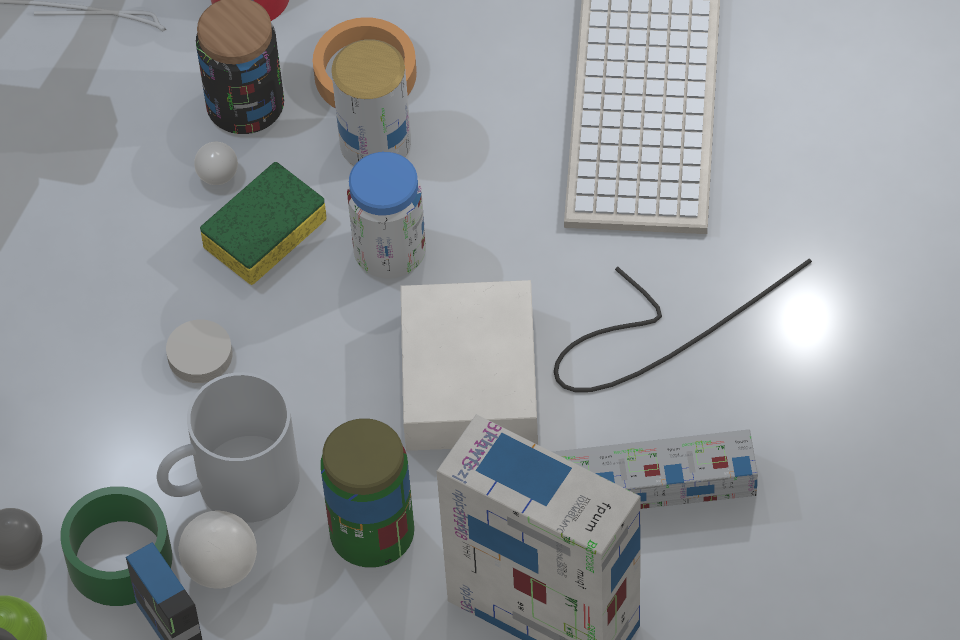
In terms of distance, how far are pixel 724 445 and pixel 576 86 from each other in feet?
1.39

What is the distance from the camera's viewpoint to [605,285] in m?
3.44

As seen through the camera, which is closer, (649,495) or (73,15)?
(649,495)

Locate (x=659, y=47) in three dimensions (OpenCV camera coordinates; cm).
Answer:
(16.7, -25.4, 356.2)

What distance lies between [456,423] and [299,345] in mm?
185

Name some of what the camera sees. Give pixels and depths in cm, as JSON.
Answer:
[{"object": "box", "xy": [537, 540], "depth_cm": 308.5}, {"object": "sponge", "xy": [263, 223], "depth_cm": 345.2}]

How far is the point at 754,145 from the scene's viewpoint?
3.52 metres

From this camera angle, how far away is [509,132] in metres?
3.54

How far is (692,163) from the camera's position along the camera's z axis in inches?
137.43

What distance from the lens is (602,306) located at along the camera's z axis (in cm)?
343.1

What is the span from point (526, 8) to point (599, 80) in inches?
4.73

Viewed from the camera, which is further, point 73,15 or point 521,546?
point 73,15

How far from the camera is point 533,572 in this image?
3136 mm

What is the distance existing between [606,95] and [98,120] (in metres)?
0.47

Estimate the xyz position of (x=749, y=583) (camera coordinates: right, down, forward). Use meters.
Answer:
(0.231, 0.226, 3.275)

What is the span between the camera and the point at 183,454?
3258 millimetres

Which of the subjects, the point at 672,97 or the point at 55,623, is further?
the point at 672,97

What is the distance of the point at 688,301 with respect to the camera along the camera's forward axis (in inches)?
135.07
